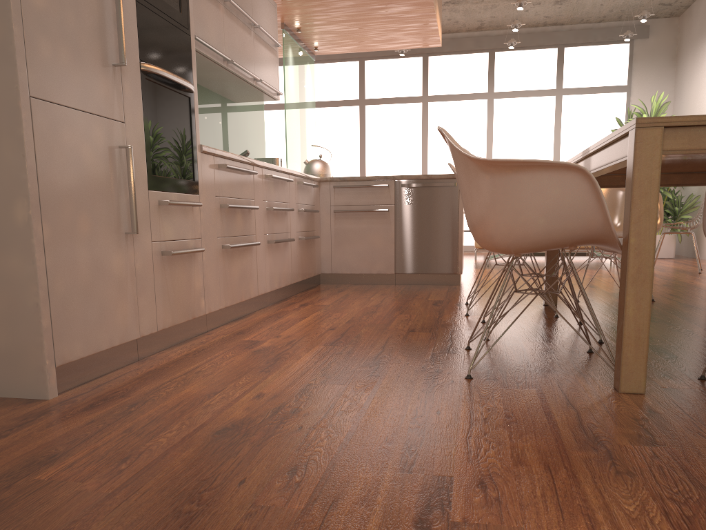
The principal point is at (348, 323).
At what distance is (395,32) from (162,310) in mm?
5524

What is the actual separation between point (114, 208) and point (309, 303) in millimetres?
1921

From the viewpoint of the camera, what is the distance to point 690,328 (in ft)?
9.68

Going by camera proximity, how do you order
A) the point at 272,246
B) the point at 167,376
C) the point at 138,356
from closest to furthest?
1. the point at 167,376
2. the point at 138,356
3. the point at 272,246

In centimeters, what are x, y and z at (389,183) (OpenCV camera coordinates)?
(33, -116, 500)

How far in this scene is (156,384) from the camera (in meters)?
2.04

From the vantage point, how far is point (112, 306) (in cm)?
219

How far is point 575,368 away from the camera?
218 cm

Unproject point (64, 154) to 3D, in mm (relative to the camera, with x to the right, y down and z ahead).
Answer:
(-896, -536, 1920)

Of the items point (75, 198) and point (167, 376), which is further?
point (167, 376)

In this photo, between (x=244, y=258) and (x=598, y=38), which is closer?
(x=244, y=258)

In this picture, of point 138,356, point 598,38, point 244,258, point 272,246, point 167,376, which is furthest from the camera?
point 598,38

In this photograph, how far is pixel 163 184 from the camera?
254cm

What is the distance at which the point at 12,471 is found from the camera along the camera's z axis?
1.33 metres

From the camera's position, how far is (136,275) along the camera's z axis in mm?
2352

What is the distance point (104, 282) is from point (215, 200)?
1046mm

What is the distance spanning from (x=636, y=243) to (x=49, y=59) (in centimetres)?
184

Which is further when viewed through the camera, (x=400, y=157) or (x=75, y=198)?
(x=400, y=157)

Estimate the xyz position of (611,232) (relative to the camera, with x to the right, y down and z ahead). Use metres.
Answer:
(0.81, -0.28, 1.87)

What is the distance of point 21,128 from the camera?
1.74 metres

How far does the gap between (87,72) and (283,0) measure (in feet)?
14.4

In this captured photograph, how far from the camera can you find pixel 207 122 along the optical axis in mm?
4593

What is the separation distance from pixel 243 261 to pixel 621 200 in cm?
269
